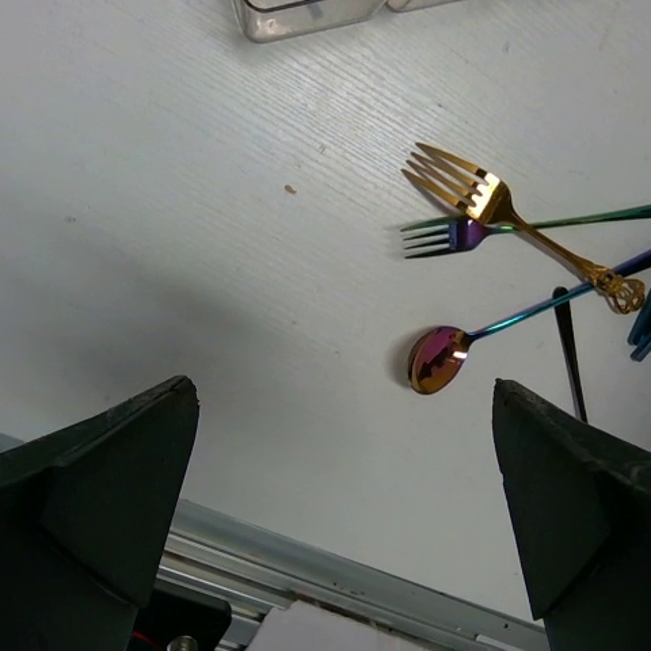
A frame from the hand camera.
Q: how far are the fingertips from the iridescent spoon @ (438, 360)? Answer in centimeters. Tell me briefly.
Distance from the fingertips to the iridescent spoon @ (438, 360): 19.2 centimetres.
How far forward must the end effector still travel before its fingertips draw level with the iridescent fork @ (589, 214)? Answer in centimeters. Answer in a sentence.
To be level with the iridescent fork @ (589, 214), the gripper must still advance 20.1 centimetres.
Along the approach vector, what's the offset from the TCP to the gold fork @ (487, 204)? Answer in centimeters. Answer in a sentence.
The remaining forward travel before the fingers are even with the gold fork @ (487, 204) is 18.3 centimetres.
How far should the hand move laterally to line up with the iridescent fork @ (589, 214)? Answer in centimeters. Answer in a sentence.
The left/right displacement of the iridescent fork @ (589, 214) relative to the tool tip is 15.5 centimetres to the right.
How far laterally do the gripper fingers have to travel to be aligned with the gold fork @ (487, 204)? Answer in centimeters. Answer in a sentence.
The off-center distance of the gold fork @ (487, 204) from the gripper centerline is 8.1 centimetres to the right.
